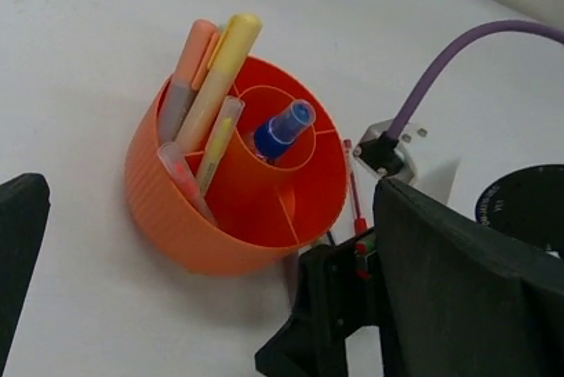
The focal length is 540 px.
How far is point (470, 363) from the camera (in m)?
0.089
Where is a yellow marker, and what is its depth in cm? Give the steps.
Position in the image: (230, 109)
Edge pixels: (199, 187), (236, 98)
Span in the image = sqrt((236 - 199)^2 + (187 - 98)^2) = 96 px
Real span: about 6.1 cm
Depth = focal length * real span / span in the image = 540 * 6.1 / 96 = 34.3 cm
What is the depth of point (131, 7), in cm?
49.7
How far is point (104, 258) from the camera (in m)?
0.375
